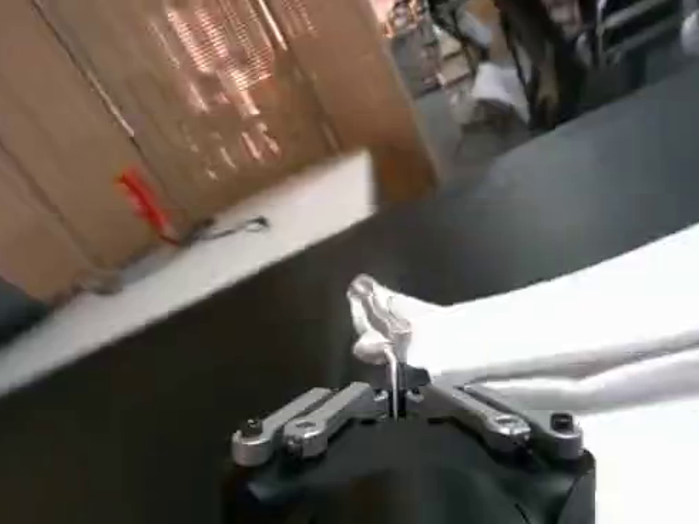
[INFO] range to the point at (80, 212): 145.0 cm
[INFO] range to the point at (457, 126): 407.5 cm
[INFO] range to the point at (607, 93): 142.8 cm
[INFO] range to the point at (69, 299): 132.7 cm
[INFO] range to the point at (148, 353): 63.0 cm
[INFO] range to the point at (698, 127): 41.6 cm
